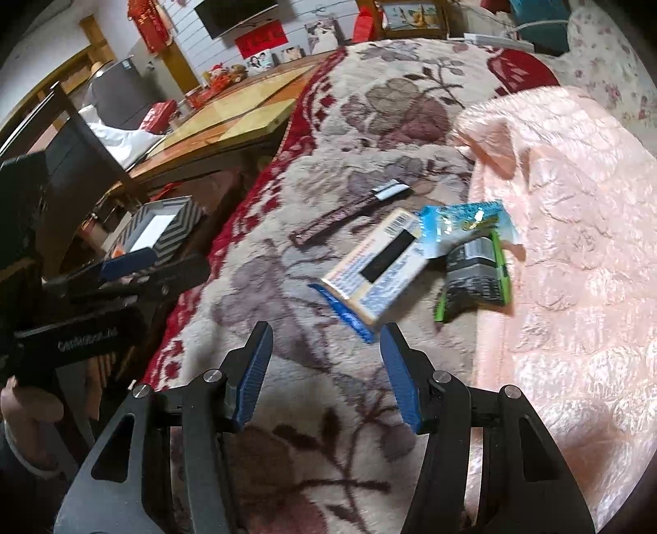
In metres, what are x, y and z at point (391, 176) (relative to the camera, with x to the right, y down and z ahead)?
(0.078, -0.110, 0.280)

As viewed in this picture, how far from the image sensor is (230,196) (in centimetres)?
37.0

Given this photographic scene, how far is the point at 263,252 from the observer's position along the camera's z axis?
0.269 metres

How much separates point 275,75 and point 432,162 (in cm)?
116.1

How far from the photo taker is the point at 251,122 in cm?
52.9

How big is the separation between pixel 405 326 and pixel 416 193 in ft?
0.514

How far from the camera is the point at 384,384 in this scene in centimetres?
15.6

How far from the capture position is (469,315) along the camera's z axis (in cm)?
17.1

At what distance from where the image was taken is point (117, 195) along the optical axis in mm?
1124

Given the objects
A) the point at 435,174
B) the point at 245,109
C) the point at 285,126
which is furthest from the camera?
the point at 245,109

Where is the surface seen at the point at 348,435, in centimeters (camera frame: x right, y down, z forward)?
(1.6, 11.6, 14.8)

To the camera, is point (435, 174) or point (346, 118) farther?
point (346, 118)

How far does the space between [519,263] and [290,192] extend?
0.269 meters

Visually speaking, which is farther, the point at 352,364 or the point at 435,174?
the point at 435,174

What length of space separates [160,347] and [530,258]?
374 millimetres

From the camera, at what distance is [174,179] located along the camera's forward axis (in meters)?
0.792

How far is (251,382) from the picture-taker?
0.269 ft

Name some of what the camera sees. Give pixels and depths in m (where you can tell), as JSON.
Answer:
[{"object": "crinkled pink quilt", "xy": [575, 246]}, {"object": "cream blanket", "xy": [369, 123], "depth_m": 0.347}]
